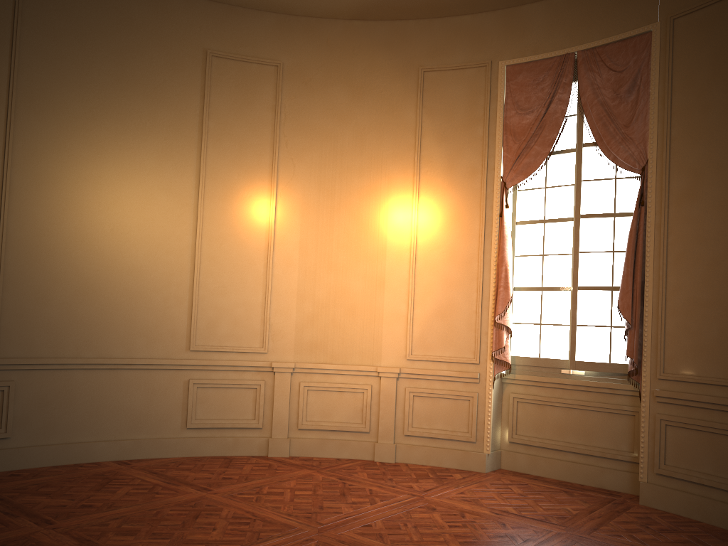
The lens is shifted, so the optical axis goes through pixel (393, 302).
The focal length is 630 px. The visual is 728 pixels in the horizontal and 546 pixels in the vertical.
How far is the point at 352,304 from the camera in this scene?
6.08 m

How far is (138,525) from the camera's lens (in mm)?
3832

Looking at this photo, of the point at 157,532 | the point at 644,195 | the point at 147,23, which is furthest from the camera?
the point at 147,23

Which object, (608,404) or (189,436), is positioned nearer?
(608,404)

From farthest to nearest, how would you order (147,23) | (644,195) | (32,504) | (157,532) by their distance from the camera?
(147,23)
(644,195)
(32,504)
(157,532)

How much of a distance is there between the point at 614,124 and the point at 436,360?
2.55 metres

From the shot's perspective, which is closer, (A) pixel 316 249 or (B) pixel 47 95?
(B) pixel 47 95

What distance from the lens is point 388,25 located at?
6.16 metres

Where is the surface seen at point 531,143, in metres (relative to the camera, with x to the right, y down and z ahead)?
(1.23, -1.41, 5.62)

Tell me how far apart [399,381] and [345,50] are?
3.27 m

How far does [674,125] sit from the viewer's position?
15.8 ft

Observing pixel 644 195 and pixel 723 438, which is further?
pixel 644 195

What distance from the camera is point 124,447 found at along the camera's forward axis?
552 cm

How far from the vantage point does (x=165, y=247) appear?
5.73 meters

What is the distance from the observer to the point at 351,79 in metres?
6.17

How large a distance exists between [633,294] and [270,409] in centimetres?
340

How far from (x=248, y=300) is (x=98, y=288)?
4.24ft

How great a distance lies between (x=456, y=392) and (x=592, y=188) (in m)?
2.17

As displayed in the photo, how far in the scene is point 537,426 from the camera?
18.7 feet

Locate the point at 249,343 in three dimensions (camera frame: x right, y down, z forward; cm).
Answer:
(-136, 39, 598)

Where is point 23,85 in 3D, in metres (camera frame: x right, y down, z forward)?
(-2.97, -1.74, 5.06)

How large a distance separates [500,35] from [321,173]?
6.90 ft

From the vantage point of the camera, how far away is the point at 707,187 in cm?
458
